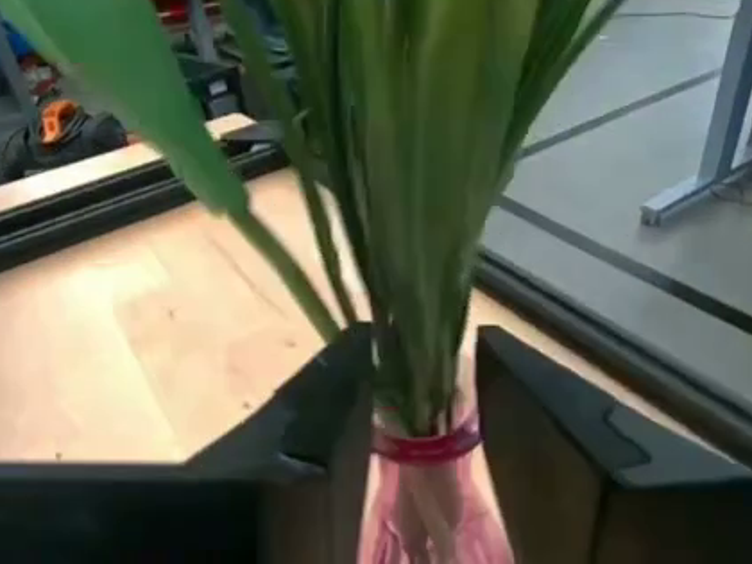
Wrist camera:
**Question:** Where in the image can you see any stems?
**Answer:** (416, 260)

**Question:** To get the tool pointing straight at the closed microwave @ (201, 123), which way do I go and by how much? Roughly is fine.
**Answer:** No closed microwave in view, so I can't say.

